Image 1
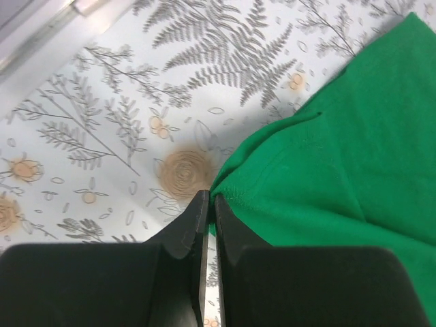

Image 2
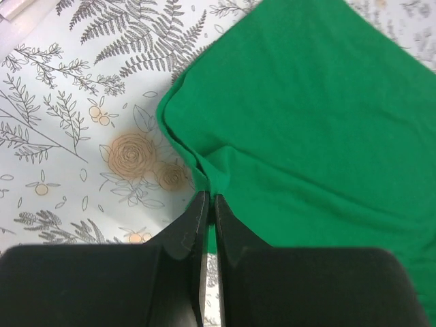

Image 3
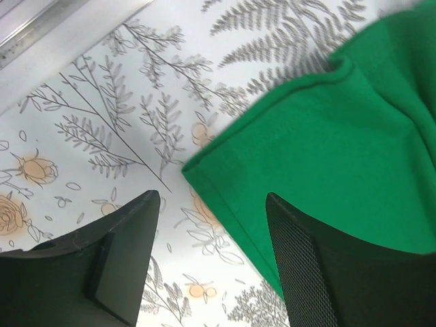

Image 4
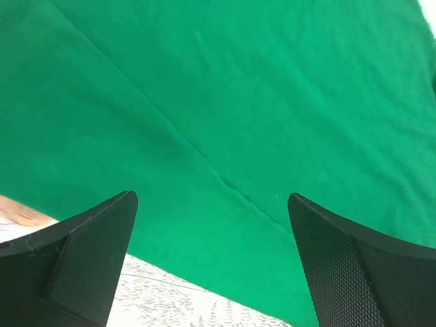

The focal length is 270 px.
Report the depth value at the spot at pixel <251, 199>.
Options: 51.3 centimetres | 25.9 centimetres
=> 25.9 centimetres
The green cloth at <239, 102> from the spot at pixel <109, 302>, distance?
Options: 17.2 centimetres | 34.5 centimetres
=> 17.2 centimetres
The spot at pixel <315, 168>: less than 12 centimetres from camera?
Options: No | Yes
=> No
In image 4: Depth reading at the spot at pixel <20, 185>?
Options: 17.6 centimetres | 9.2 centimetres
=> 17.6 centimetres
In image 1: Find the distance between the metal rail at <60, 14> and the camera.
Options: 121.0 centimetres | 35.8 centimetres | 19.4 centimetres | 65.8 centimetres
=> 19.4 centimetres
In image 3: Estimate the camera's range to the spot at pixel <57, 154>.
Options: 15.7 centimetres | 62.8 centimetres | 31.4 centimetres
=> 15.7 centimetres
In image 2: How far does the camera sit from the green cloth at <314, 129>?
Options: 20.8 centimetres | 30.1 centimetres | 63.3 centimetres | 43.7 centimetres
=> 30.1 centimetres
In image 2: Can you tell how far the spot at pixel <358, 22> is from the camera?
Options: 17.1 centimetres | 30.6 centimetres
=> 30.6 centimetres
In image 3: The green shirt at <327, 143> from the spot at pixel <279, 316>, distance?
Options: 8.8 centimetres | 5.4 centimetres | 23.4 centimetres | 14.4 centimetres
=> 14.4 centimetres
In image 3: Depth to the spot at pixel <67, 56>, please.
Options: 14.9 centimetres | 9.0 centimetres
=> 14.9 centimetres
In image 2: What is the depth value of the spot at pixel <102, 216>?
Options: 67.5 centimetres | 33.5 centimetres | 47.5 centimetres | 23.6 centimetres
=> 23.6 centimetres
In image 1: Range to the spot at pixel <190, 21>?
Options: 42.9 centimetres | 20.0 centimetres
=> 20.0 centimetres
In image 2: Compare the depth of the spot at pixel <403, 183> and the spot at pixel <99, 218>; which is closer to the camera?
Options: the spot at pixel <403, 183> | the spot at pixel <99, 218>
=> the spot at pixel <99, 218>
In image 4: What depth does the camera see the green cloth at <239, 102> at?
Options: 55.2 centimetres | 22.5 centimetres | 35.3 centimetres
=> 22.5 centimetres
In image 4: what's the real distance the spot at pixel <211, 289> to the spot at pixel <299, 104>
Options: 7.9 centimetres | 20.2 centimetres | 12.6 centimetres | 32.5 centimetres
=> 20.2 centimetres
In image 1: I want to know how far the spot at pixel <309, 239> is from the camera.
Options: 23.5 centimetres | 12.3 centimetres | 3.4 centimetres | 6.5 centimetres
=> 23.5 centimetres
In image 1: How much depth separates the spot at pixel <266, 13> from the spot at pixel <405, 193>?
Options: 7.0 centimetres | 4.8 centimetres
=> 4.8 centimetres
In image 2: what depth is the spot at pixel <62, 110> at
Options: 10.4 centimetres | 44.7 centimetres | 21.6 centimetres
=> 21.6 centimetres
